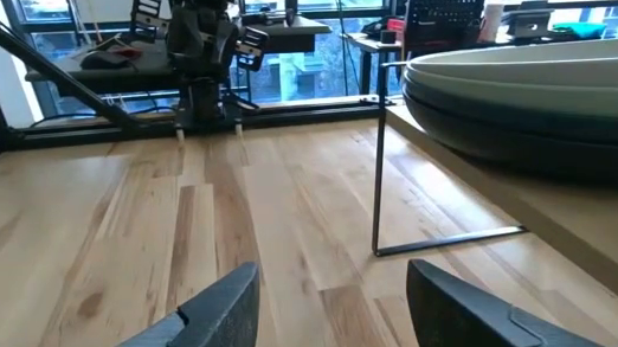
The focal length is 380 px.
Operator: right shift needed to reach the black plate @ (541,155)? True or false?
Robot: True.
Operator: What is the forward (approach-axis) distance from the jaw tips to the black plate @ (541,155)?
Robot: About 78 mm along the axis.
